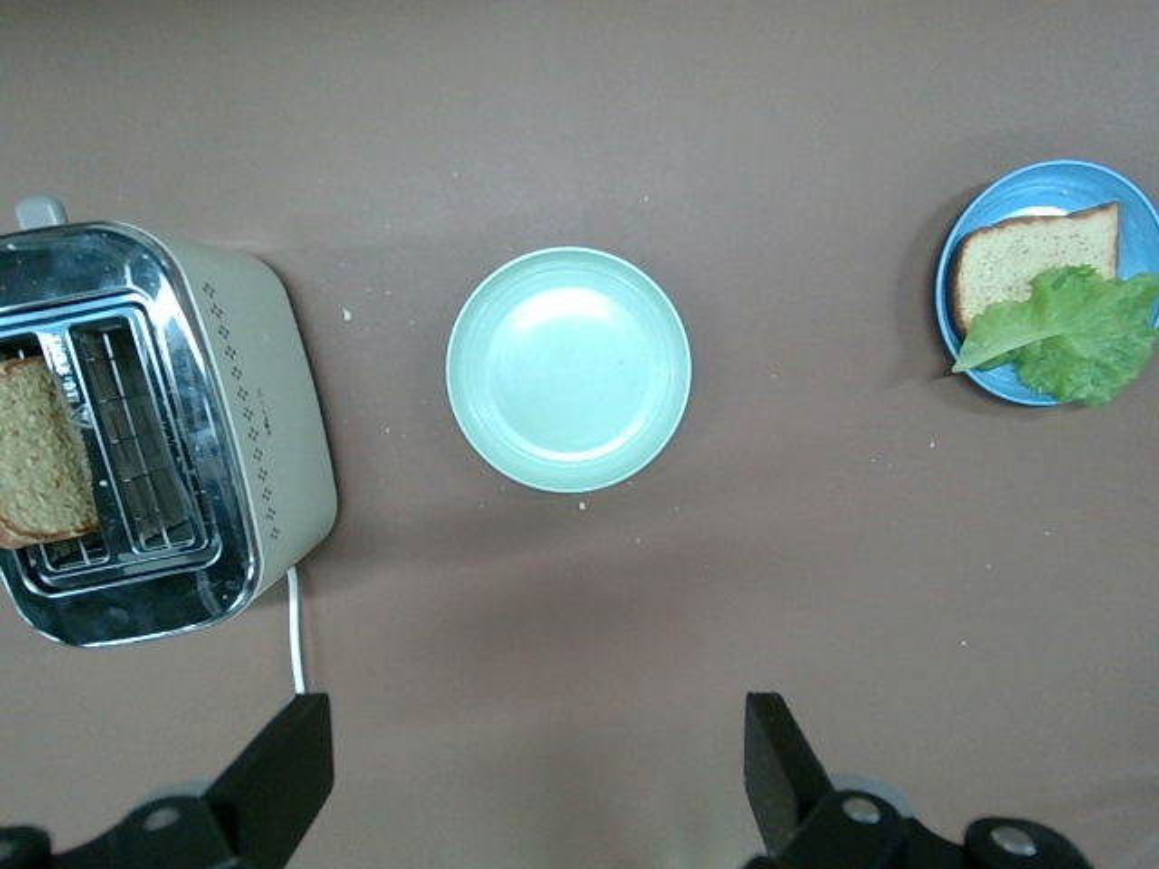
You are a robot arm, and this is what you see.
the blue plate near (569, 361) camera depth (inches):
23.1
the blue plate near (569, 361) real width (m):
0.199
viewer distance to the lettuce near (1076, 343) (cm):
56.6
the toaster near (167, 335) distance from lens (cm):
40.0
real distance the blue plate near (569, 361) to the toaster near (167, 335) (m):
0.293
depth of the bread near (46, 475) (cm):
40.4
